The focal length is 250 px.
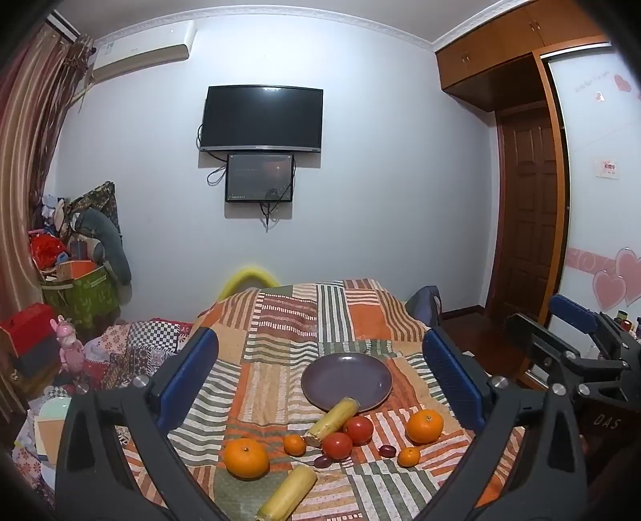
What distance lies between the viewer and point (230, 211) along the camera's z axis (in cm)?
139.5

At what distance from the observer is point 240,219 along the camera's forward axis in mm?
1423

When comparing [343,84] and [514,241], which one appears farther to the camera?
[514,241]

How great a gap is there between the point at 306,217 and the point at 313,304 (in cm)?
82.2

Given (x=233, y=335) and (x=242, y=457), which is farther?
(x=233, y=335)

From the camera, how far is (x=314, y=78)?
4.356 feet

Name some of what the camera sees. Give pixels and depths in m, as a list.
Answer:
- large orange [245,458]: 0.242 m
- bed [281,317]: 0.703 m
- yellow corn cob [333,417]: 0.347 m

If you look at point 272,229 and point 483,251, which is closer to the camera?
point 272,229

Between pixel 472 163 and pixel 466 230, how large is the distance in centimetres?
60.5

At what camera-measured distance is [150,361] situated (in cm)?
68.5

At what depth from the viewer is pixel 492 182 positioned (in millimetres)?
1849

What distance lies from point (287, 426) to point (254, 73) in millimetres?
1775

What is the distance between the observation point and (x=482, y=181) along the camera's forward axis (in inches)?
71.59

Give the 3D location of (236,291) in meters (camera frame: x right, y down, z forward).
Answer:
(-0.533, 0.211, 1.479)

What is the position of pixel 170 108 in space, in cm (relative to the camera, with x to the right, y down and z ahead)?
(-97.0, -96.1, 114.5)

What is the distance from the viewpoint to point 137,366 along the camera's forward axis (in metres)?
0.636

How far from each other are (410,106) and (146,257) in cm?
214.9

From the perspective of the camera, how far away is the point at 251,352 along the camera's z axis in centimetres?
57.5
